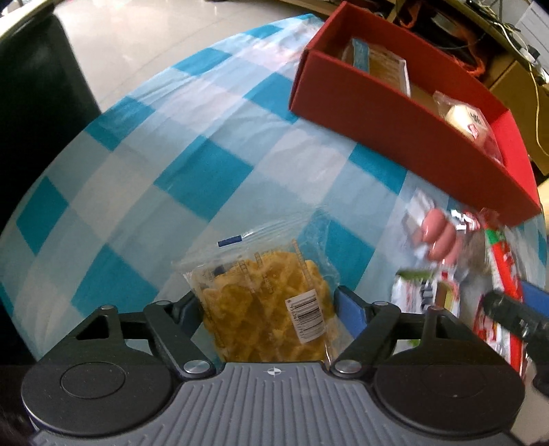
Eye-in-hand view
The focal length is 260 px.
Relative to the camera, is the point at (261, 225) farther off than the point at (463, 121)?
no
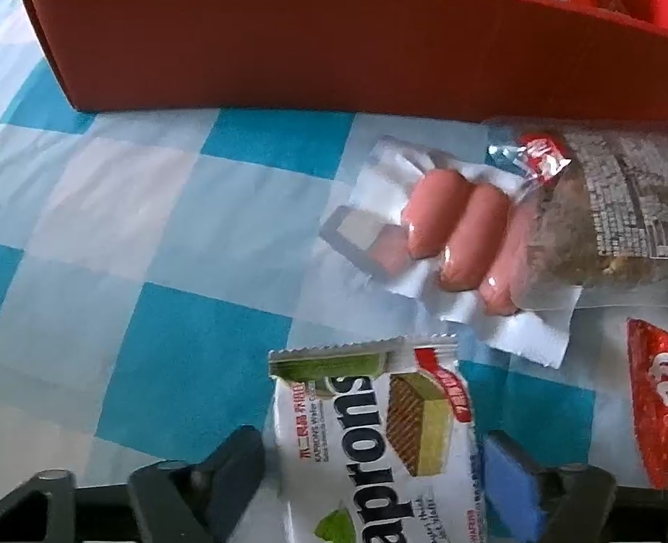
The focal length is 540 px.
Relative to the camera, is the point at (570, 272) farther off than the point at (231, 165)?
no
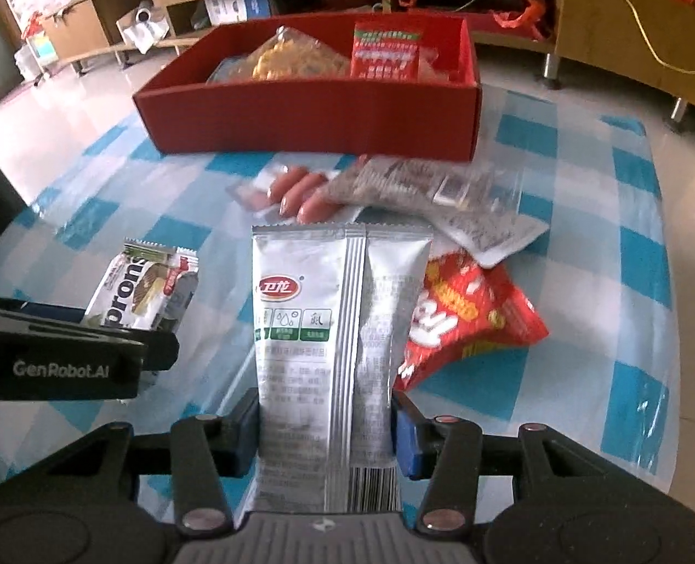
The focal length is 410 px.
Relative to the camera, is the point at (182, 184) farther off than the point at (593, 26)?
no
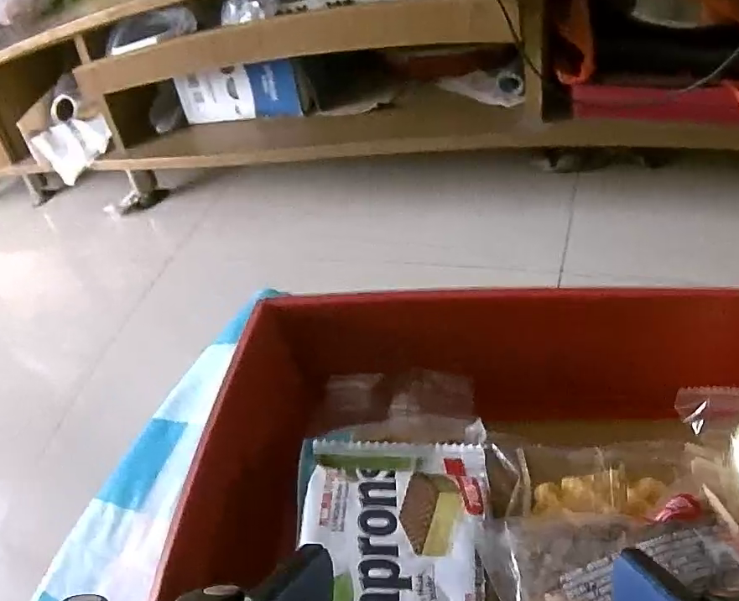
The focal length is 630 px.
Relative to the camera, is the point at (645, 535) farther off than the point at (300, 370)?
no
